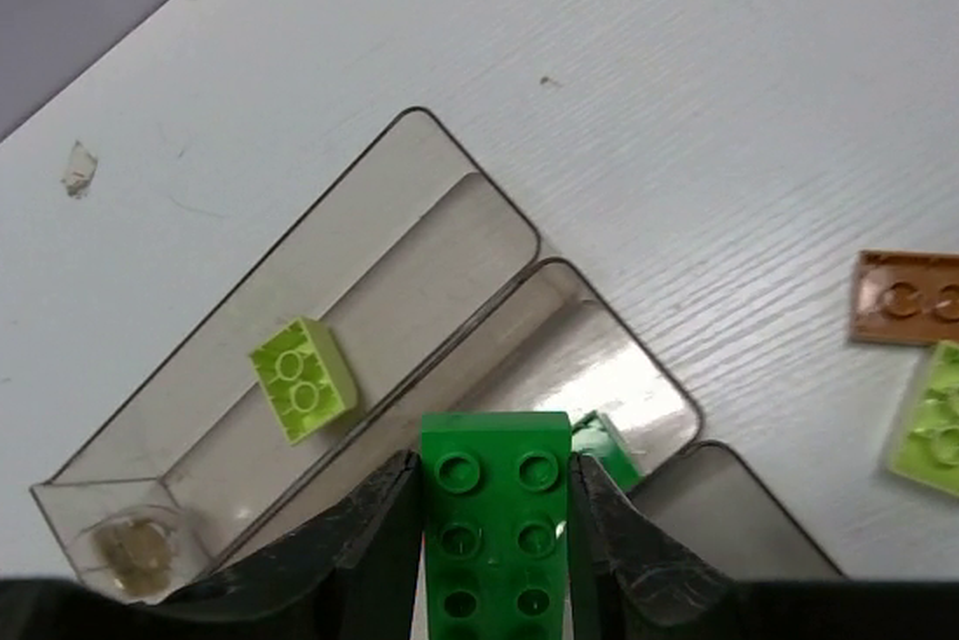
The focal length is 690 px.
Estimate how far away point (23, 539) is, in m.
0.369
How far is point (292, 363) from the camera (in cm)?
30.3
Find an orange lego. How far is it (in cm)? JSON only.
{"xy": [914, 299], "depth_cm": 24.5}
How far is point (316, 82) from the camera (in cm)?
33.3
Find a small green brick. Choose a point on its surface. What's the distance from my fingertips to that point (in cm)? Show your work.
Where the fingertips would meet: pixel (495, 470), depth ≈ 14.9 cm
Small green brick: pixel (302, 370), depth ≈ 29.6 cm
Forward = object depth - fingertip depth = 29.6 - 14.9 = 14.7 cm
Right of the fingertips ≈ -8.9 cm
Down from the fingertips ≈ -2.7 cm
Distance = sqrt(forward^2 + right^2 + down^2) = sqrt(14.7^2 + (-8.9)^2 + (-2.7)^2) = 17.4 cm
